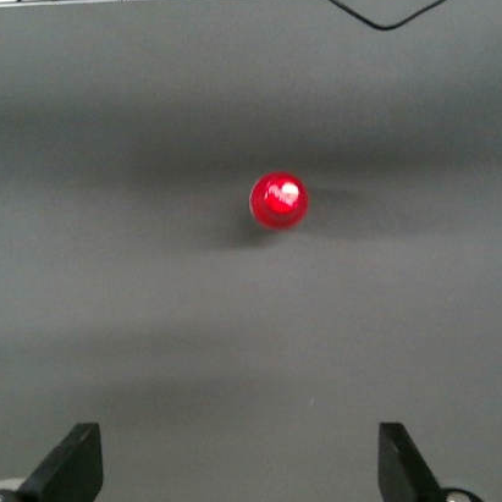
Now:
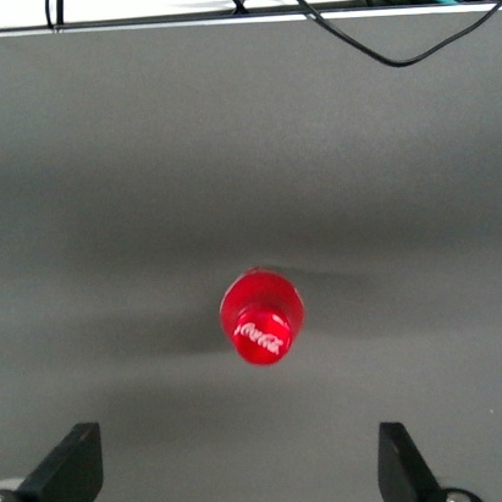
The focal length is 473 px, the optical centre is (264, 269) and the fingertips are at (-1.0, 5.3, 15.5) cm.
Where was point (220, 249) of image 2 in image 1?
[243, 171]
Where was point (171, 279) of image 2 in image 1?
[205, 193]
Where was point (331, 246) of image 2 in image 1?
[332, 168]
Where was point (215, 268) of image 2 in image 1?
[239, 186]
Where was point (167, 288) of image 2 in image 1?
[202, 201]
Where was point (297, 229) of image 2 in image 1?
[305, 155]
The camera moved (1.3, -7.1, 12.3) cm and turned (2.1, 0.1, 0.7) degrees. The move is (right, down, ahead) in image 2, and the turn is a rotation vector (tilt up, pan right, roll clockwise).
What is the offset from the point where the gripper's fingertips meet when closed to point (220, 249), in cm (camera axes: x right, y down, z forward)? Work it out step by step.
Same point in image 1: (243, 171)
Lens distortion: small
Corrected for the turn = (243, 171) rotated by (-2.1, -0.1, -0.7) degrees = (241, 189)
Shift in y = 189 − 249 = -60 px
Pixels from centre = 189 − 269 = -80 px
Depth = (focal length × move down − pixels from centre × move ahead) ÷ shift = (473 × (-7.1) − (-80) × 12.3) ÷ (-60) = (-3358.3 − (-984)) ÷ (-60) = -2374.3 ÷ (-60) = 39.6 cm
Right of the camera = (x − centre x) × depth ÷ focal length = (220 − 264) × 39.6 ÷ 473 = -3.7 cm
Down from the camera = (y − centre y) × depth ÷ focal length = (249 − 269) × 39.6 ÷ 473 = -1.7 cm
From the fingertips = (right, down, depth) − fingertips = (-3.7, -1.7, 39.6) − (-1.0, 5.3, 15.5) = (-2.7, -7.0, 24.1) cm
If I closed now, would that point be between the fingertips? no
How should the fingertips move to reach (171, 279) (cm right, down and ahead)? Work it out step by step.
Same point in image 1: (205, 193)
Lens distortion: small
Corrected for the turn = (205, 193) rotated by (-2.1, -0.1, -0.7) degrees = (204, 211)
Shift in y = 211 − 279 = -68 px
Pixels from centre = 211 − 269 = -58 px
Depth = (focal length × move down − pixels from centre × move ahead) ÷ shift = (473 × (-7.1) − (-58) × 12.3) ÷ (-68) = (-3358.3 − (-713.4)) ÷ (-68) = -2644.9 ÷ (-68) = 38.9 cm
Right of the camera = (x − centre x) × depth ÷ focal length = (171 − 264) × 38.9 ÷ 473 = -7.6 cm
Down from the camera = (y − centre y) × depth ÷ focal length = (279 − 269) × 38.9 ÷ 473 = 0.8 cm
From the fingertips = (right, down, depth) − fingertips = (-7.6, 0.8, 38.9) − (-1.0, 5.3, 15.5) = (-6.6, -4.5, 23.4) cm
If I closed now, would that point be between the fingertips? no
